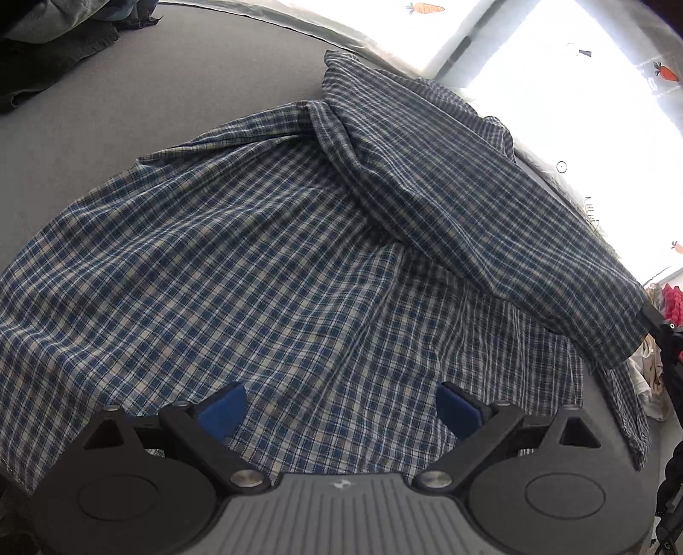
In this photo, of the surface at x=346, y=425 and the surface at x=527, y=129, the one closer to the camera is the surface at x=346, y=425.
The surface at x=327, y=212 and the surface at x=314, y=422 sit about 6.8 inches from each other.
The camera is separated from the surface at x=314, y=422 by 7.8 inches.
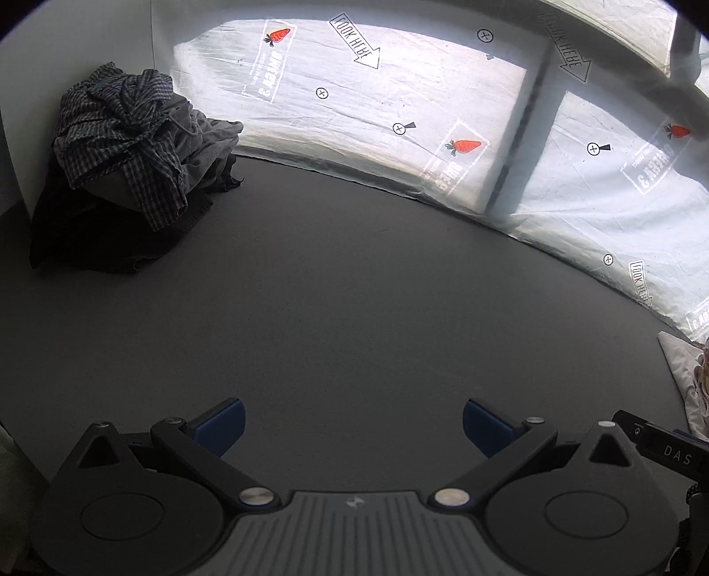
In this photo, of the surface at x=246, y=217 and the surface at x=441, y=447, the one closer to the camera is the surface at x=441, y=447.
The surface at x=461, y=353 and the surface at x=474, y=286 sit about 6.0 inches from each other.
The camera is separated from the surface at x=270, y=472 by 11.3 inches.
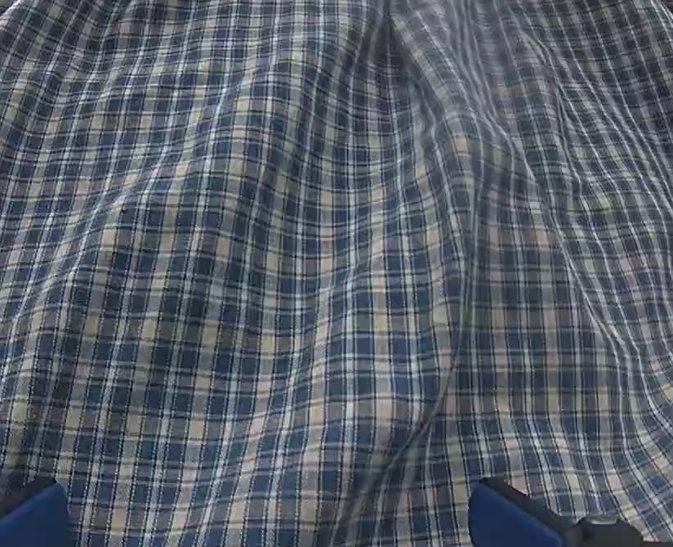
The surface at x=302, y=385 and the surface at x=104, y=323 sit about 2.2 inches from each other.
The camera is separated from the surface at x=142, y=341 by 6.0 inches.
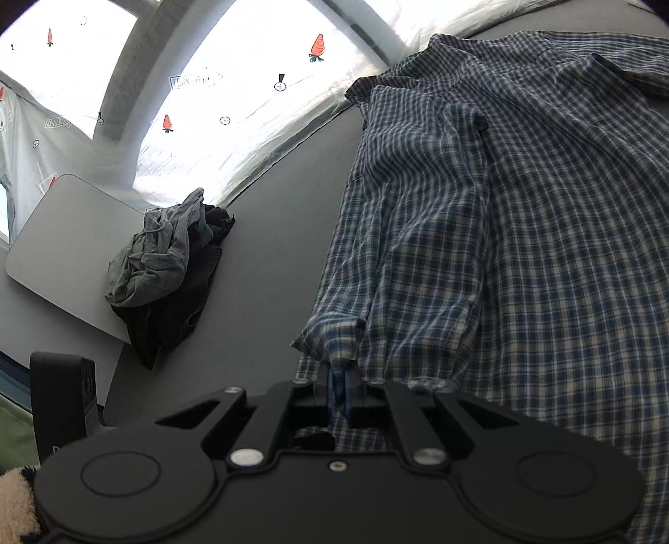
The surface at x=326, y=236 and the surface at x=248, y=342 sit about 7.0 inches from each other.
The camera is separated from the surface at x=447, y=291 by 7.9 inches.
